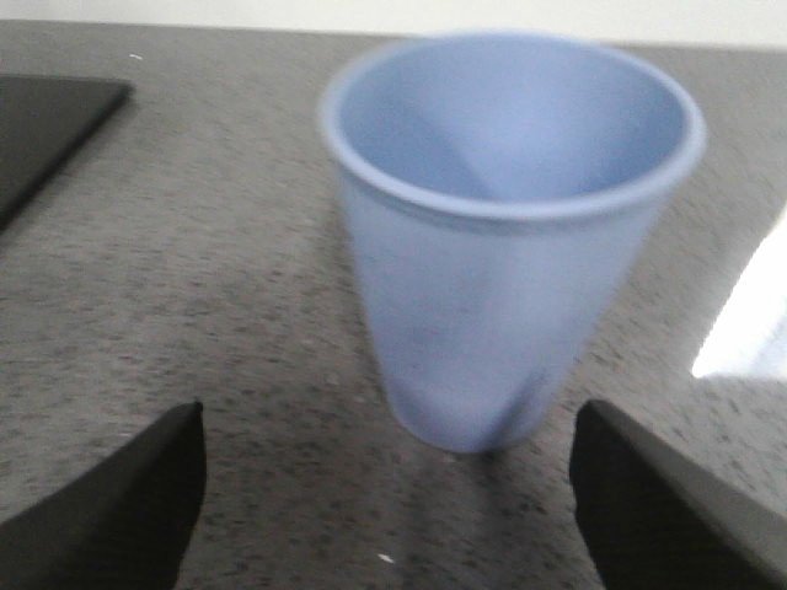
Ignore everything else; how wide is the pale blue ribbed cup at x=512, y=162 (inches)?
The real width of the pale blue ribbed cup at x=512, y=162 is roughly 3.1in.
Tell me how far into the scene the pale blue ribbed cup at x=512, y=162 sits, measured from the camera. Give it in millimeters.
The z-distance from the camera to the pale blue ribbed cup at x=512, y=162 is 183mm.
